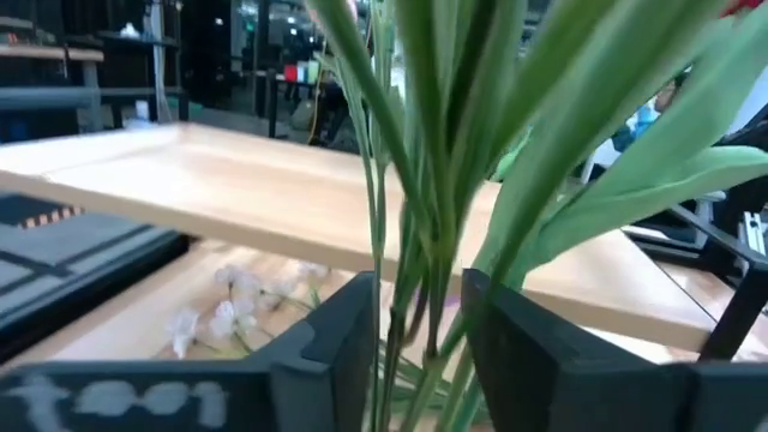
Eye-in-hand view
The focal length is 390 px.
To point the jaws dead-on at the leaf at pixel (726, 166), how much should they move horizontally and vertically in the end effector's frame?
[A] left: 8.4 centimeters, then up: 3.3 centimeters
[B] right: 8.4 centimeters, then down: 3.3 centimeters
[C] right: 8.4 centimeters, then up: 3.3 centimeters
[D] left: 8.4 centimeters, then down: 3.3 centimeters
C
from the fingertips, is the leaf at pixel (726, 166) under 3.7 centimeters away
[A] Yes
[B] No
B
